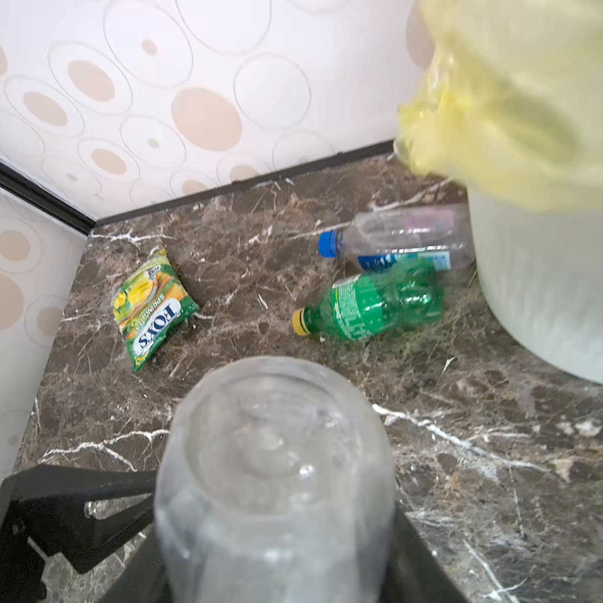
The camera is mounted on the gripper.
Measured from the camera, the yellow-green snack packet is 52.1 cm away.
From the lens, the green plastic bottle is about 32.8 cm away.
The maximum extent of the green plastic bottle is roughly 16.1 cm.
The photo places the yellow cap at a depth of 39.6 cm.
